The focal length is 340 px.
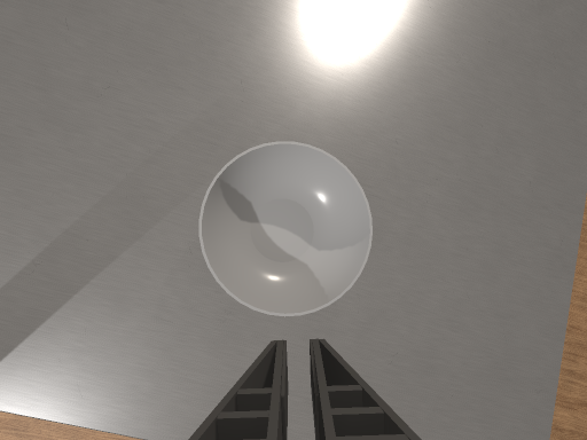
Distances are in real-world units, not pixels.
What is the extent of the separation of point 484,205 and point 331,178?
9.43 inches

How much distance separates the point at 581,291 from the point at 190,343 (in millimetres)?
1404

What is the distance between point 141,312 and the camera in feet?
1.298

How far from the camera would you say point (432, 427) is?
441 millimetres

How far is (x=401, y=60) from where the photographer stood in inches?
19.23

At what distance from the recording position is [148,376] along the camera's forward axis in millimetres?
390

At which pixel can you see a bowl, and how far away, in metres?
(286, 228), 0.431 metres

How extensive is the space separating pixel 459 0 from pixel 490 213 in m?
0.327

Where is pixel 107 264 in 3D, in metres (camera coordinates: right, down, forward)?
(-0.216, 0.051, 0.395)

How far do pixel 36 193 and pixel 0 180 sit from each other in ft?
0.129

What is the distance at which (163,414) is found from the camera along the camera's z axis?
15.30 inches

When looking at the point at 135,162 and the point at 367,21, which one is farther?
the point at 367,21

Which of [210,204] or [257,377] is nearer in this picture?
[257,377]

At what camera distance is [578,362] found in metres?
1.176

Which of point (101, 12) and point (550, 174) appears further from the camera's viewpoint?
point (550, 174)

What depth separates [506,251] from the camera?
48.6cm

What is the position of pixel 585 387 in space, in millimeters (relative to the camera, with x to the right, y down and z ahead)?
(1004, 578, 1170)

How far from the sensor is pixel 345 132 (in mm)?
462
